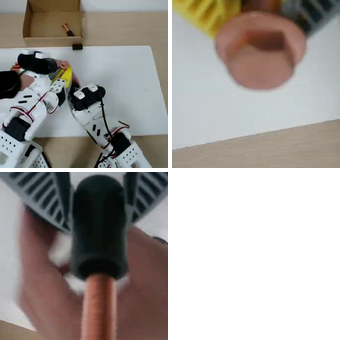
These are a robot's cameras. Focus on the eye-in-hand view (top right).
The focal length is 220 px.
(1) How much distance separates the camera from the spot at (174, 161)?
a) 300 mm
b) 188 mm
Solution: a
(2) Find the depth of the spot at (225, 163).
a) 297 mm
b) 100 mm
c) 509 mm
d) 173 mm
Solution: a
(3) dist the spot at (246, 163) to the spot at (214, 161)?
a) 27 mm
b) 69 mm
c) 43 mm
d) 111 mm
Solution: c
